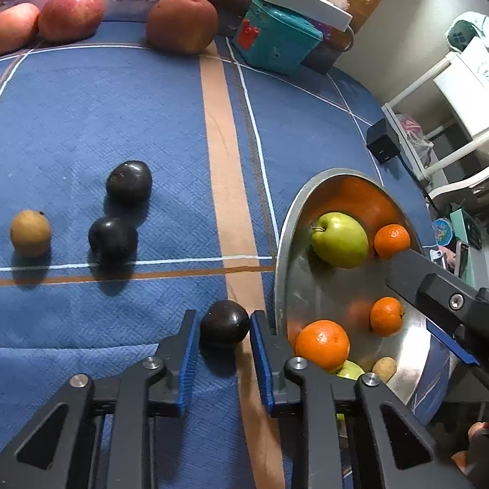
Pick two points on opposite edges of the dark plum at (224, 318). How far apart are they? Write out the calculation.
True size ≈ 2.8 cm
Edges: (224, 299), (224, 351)
Size in the image = 351 - 299 = 52 px
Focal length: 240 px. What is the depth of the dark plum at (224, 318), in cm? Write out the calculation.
Depth = focal length · true size / size in the image = 240 · 2.8 / 52 = 12.9 cm
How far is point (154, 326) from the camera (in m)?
0.126
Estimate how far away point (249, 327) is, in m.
0.125
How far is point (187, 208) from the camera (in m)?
0.148
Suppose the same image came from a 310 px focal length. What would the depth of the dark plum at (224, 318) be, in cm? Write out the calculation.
Depth = focal length · true size / size in the image = 310 · 2.8 / 52 = 16.7 cm
